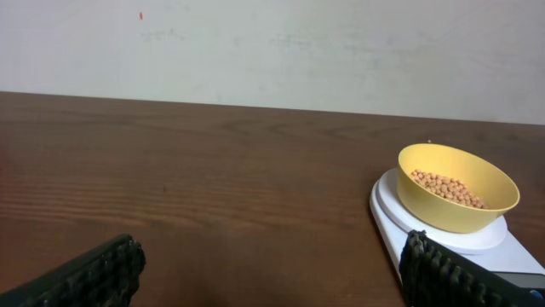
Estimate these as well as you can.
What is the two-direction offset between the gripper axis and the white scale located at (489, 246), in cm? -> Right by 21.6 centimeters and down by 13.2 centimeters
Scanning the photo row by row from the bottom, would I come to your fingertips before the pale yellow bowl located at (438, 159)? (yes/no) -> Yes
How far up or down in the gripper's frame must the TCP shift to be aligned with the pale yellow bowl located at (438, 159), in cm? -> Down by 8.8 centimeters
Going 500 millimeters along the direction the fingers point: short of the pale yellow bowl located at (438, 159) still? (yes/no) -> No
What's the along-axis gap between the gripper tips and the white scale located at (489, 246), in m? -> 0.135 meters
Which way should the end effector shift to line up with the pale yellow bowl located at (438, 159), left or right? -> Right
